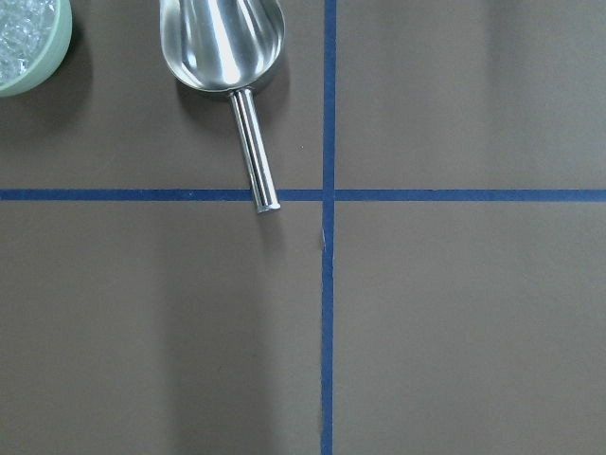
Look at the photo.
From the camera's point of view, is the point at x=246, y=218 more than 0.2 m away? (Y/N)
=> Y
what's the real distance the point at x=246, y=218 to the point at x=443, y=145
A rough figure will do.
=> about 0.18 m
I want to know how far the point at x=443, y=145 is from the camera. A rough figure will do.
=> about 0.37 m
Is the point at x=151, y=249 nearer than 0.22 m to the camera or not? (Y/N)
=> N
